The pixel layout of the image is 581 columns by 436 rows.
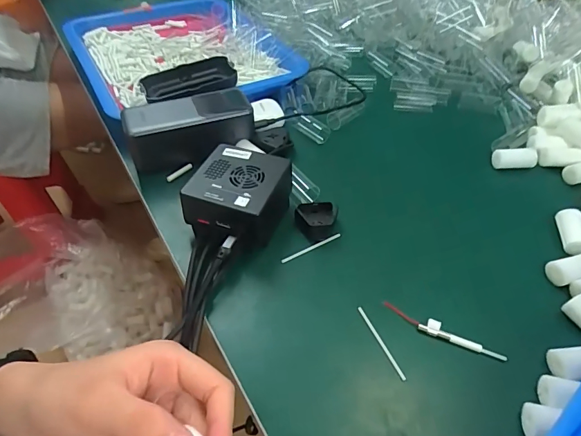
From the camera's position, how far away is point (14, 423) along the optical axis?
0.708ft

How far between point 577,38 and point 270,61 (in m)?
0.403

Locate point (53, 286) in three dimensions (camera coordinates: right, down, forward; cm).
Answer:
(-59.2, 17.0, 100.0)

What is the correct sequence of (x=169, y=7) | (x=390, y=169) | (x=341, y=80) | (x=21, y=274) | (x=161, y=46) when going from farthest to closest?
(x=21, y=274)
(x=169, y=7)
(x=161, y=46)
(x=341, y=80)
(x=390, y=169)

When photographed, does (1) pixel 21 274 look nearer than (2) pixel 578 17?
No

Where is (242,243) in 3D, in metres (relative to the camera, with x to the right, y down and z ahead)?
(-0.041, 0.022, 0.338)

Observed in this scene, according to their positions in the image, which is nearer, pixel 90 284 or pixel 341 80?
pixel 341 80

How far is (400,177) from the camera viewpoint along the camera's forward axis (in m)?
0.464

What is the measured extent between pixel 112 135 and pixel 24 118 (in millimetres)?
527

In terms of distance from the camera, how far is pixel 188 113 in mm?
397

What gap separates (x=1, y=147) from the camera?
80.4 cm

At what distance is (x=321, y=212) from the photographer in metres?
0.374

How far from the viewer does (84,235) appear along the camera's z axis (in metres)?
0.951

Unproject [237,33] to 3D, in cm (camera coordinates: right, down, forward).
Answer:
(-7.6, -26.5, 57.5)

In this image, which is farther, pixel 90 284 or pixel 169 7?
pixel 90 284

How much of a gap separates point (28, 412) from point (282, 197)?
23.7 centimetres

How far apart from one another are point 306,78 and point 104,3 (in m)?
0.612

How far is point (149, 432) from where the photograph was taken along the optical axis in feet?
0.590

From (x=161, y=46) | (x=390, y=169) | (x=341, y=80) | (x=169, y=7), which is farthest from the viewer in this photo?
(x=169, y=7)

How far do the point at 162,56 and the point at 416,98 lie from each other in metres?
0.364

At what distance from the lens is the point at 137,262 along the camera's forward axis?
101.6cm

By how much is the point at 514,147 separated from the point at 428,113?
10.6 centimetres

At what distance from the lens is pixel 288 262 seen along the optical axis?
1.122 feet
